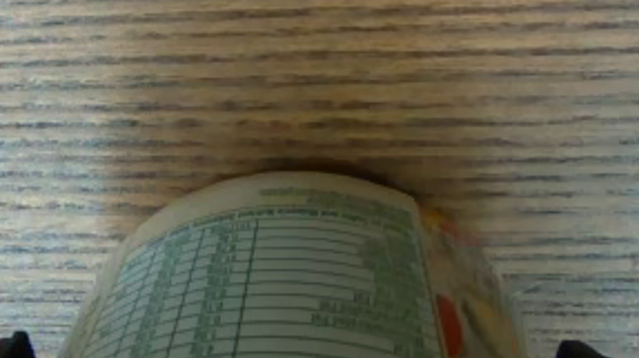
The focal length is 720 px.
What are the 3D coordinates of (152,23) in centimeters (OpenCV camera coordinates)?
(-2.3, -2.1, 9.7)

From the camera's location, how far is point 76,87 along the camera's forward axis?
4.00 inches

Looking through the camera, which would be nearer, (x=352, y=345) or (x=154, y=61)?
(x=352, y=345)

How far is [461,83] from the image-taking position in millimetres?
100

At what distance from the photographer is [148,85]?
0.101m

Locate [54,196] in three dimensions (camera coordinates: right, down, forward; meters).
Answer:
(-0.041, 0.003, 0.110)

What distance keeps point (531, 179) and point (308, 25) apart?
40 millimetres

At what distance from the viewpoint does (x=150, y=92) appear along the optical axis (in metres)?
0.101

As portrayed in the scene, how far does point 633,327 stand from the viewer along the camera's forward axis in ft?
0.391

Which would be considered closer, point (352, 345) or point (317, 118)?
point (352, 345)

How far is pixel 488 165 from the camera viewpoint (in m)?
0.106

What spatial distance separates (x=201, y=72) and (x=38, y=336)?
5.7cm

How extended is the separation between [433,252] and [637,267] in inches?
1.53

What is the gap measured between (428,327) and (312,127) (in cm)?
3.6

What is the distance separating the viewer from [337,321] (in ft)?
0.250

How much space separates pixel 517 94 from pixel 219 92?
4.2 centimetres

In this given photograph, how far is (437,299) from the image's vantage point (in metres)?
0.085

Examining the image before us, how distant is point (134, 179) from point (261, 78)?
0.084ft

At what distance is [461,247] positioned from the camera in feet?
0.340

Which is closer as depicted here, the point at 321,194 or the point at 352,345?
the point at 352,345

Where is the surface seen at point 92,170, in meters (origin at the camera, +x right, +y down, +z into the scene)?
(-0.034, -0.001, 0.108)
